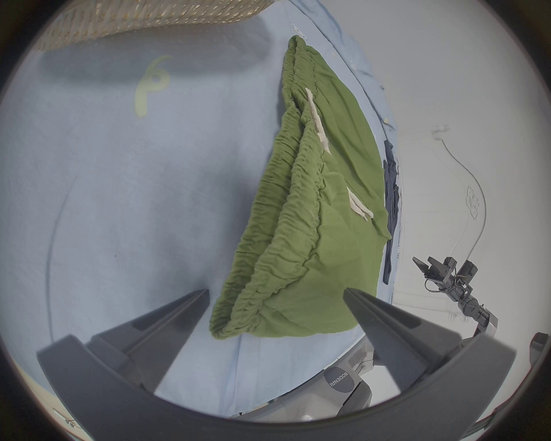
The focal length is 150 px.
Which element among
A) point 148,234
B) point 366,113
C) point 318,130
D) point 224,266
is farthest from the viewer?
point 366,113

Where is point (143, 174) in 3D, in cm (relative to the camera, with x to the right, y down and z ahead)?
(-7.2, -2.5, 6.1)

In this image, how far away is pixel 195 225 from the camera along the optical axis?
82 millimetres

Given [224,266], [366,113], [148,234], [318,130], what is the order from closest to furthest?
1. [148,234]
2. [224,266]
3. [318,130]
4. [366,113]

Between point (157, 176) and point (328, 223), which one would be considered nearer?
point (157, 176)

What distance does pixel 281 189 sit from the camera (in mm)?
92

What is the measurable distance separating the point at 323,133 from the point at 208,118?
0.106 m

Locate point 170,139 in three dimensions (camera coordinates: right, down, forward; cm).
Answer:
(-6.3, -4.8, 6.9)

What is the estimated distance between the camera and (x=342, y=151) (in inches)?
6.49

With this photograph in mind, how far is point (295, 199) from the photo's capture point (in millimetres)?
82

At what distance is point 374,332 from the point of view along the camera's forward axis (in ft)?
0.185

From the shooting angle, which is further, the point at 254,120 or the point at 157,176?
the point at 254,120

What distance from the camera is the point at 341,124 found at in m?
0.153

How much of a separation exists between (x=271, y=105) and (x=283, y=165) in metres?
0.078

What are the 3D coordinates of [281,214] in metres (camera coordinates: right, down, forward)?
(0.003, -0.003, 0.082)

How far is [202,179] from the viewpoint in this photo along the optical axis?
0.084m

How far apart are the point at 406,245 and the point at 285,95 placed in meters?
1.092

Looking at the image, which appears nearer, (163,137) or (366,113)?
(163,137)

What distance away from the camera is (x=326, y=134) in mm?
147

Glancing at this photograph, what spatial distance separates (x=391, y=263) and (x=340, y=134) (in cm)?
76.4

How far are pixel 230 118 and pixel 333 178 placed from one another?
0.102m

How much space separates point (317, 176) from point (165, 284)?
0.381ft

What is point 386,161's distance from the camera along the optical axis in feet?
1.789
